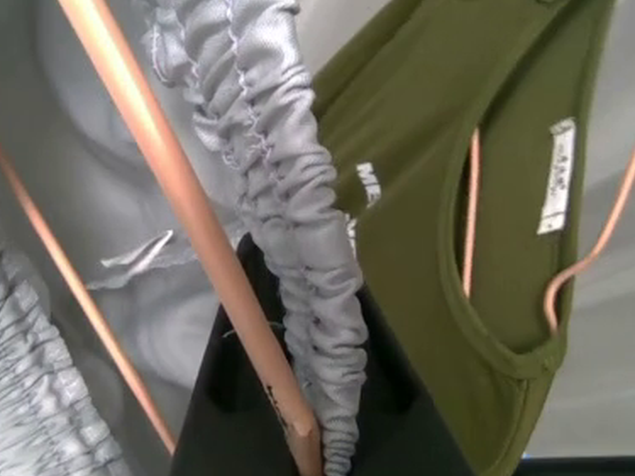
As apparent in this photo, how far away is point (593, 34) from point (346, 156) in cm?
24.4

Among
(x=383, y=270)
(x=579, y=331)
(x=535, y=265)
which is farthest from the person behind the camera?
(x=579, y=331)

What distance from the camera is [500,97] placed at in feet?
1.215

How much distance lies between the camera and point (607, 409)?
113.4 cm

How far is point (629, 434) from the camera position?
3.699 feet

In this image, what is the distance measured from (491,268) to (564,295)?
4.1 cm

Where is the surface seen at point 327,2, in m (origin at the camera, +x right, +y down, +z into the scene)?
(0.016, -0.499, 1.188)

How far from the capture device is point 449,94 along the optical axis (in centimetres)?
41.5

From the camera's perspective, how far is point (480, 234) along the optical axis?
1.125 ft

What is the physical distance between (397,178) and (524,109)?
11.4 cm

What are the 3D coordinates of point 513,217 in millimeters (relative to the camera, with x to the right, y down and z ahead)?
(109, -11, 327)

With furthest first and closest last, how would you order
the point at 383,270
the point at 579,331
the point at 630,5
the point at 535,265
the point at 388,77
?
the point at 579,331, the point at 630,5, the point at 388,77, the point at 383,270, the point at 535,265

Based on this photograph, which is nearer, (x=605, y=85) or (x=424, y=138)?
(x=424, y=138)

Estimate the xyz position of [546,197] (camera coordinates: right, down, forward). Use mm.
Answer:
(121, -22, 314)

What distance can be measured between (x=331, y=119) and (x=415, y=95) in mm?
149

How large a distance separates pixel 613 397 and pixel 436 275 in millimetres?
941

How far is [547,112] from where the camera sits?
33.4 cm

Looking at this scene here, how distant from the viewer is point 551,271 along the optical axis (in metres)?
0.296

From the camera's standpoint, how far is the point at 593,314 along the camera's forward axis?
3.465ft

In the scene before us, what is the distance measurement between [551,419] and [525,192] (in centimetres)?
106.7

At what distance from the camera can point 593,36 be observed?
32.4 centimetres

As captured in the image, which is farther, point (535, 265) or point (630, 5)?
point (630, 5)

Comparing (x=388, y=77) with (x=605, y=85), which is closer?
(x=388, y=77)
